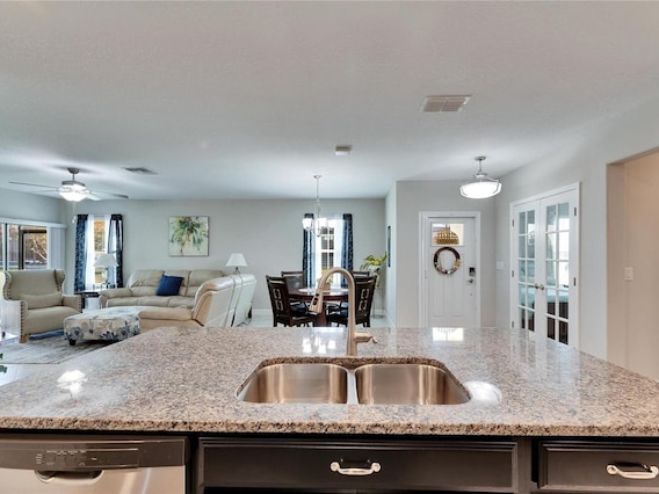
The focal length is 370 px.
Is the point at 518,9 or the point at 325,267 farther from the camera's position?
the point at 325,267

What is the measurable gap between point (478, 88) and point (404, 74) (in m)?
0.57

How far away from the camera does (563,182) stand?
3.77 metres

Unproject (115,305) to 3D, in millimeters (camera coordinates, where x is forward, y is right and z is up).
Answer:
(6570, -3757, -1030)

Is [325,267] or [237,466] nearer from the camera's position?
[237,466]

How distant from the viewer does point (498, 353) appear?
1535 mm

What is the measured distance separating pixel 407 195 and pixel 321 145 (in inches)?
86.9

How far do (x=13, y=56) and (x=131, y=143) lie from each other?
169 cm

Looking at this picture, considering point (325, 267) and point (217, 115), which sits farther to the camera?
point (325, 267)

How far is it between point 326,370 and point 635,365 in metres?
3.21

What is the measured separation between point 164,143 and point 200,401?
3.36m

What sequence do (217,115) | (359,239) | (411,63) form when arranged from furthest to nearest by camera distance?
1. (359,239)
2. (217,115)
3. (411,63)

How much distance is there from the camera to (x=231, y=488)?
98 cm

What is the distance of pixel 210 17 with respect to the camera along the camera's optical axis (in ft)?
5.67

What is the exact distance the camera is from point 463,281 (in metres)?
5.60

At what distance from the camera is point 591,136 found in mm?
3334

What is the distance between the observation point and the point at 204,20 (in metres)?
1.75

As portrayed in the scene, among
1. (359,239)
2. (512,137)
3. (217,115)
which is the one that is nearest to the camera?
(217,115)

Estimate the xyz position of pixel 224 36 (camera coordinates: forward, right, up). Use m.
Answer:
(1.87, -0.53, 1.06)

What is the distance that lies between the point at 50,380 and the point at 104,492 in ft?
1.56

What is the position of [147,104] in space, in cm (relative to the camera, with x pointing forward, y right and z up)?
(277, -135, 106)

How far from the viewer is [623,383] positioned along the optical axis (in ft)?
3.85

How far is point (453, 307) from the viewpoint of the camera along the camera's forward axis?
5.60m
